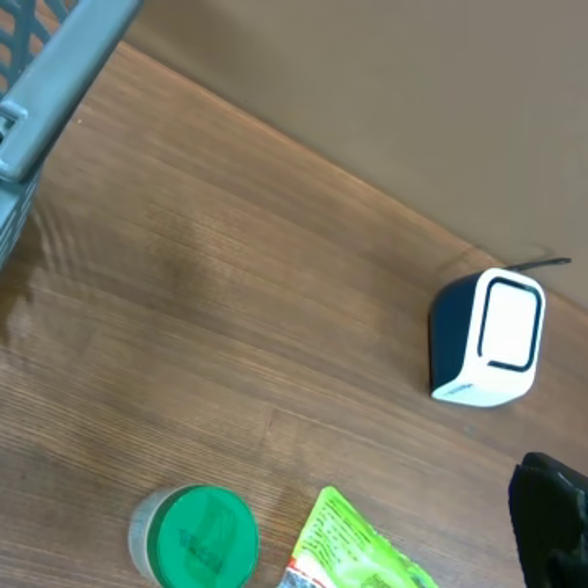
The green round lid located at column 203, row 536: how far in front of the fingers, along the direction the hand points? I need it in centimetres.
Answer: ~15.2 centimetres.
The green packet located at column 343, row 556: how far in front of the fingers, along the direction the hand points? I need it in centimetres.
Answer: ~21.1 centimetres.
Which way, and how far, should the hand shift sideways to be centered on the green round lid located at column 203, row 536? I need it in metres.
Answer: Left by 0.027 metres.
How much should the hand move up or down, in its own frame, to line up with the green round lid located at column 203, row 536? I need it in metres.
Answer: Down by 0.200 metres.
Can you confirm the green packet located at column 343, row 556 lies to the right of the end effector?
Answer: Yes.
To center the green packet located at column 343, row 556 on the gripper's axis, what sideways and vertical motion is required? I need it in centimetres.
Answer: Right by 7.5 centimetres / down by 29.4 centimetres.
